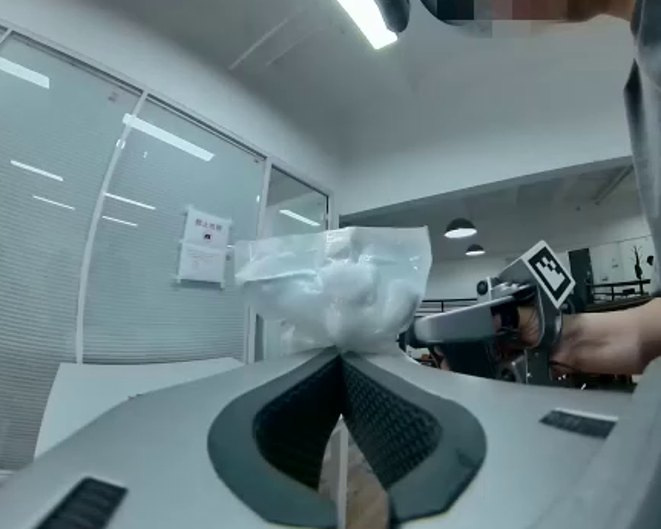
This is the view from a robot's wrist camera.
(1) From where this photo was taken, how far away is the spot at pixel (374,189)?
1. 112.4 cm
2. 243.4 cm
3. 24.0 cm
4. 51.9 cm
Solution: 2
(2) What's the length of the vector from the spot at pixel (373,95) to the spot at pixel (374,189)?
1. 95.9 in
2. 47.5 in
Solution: 2
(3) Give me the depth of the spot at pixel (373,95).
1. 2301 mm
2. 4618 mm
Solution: 1
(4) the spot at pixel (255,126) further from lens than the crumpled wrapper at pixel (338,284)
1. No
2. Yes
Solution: 2
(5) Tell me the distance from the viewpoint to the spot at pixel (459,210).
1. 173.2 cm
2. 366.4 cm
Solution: 2
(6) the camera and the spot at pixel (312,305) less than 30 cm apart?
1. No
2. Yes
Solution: 2
